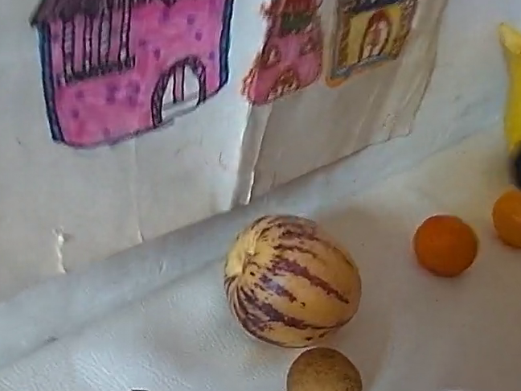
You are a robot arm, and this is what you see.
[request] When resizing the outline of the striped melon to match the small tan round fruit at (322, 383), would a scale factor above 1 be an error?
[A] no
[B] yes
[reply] B
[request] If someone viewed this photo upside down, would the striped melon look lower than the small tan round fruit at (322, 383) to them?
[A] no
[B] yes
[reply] B
